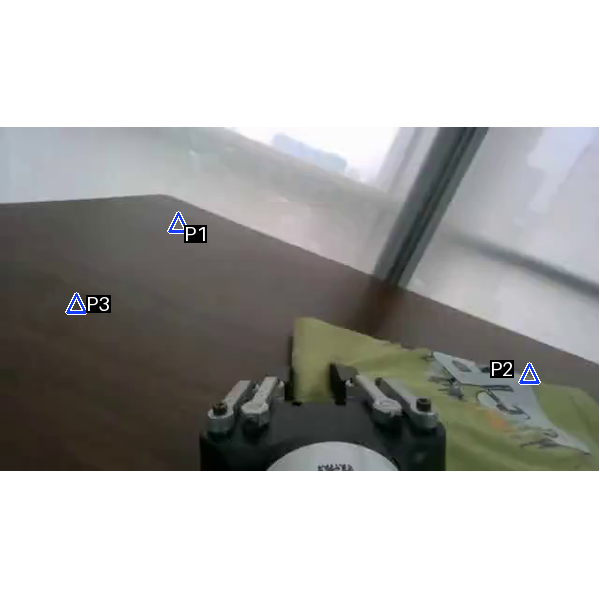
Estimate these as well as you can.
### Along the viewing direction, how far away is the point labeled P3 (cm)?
about 23.6 cm

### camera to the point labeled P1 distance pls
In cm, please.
about 51.6 cm

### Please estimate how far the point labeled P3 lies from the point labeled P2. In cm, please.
about 52.9 cm

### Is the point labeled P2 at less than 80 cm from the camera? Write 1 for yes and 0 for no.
1

